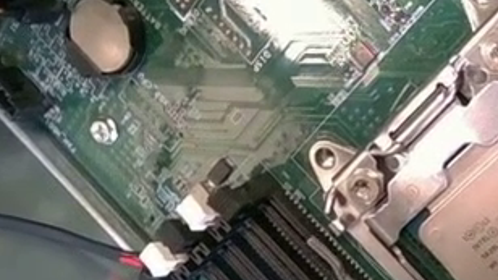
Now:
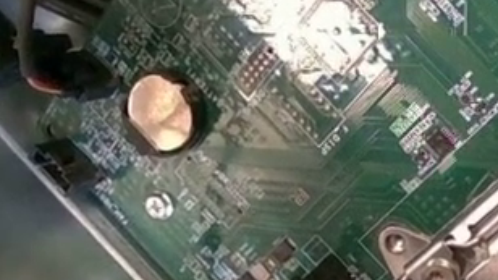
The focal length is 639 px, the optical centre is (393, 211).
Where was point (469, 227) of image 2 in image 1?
[390, 134]
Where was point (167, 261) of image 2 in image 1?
[114, 187]
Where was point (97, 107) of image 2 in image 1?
[43, 34]
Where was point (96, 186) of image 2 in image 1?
[44, 115]
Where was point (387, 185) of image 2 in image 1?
[316, 99]
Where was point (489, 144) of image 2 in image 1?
[409, 54]
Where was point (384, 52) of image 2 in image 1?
out of view
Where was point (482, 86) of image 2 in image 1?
out of view
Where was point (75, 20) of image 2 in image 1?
out of view
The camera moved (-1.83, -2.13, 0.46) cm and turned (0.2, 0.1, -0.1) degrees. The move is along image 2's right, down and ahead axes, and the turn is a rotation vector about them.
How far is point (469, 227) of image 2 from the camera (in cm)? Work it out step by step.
Same point in image 1: (390, 134)
Lens distortion: small
Without the rotation = (390, 134) rotated by (-0.2, -0.1, 0.1) degrees = (389, 136)
Disparity in y = 136 - 227 = -91 px
Pixels from centre = 136 - 211 = -75 px
Depth = (focal length * move down - pixels from centre * move ahead) / disparity = (639 * (-2.13) - (-75) * 0.46) / (-91) = (-1361.07 - (-34.5)) / (-91) = -1326.57 / (-91) = 14.6 cm
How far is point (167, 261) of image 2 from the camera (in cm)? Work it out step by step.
Same point in image 1: (114, 187)
Lens distortion: small
Without the rotation = (114, 187) rotated by (-0.2, -0.1, 0.1) degrees = (113, 189)
Disparity in y = 189 - 261 = -72 px
Pixels from centre = 189 - 211 = -22 px
Depth = (focal length * move down - pixels from centre * move ahead) / disparity = (639 * (-2.13) - (-22) * 0.46) / (-72) = (-1361.07 - (-10.12)) / (-72) = -1350.95 / (-72) = 18.8 cm
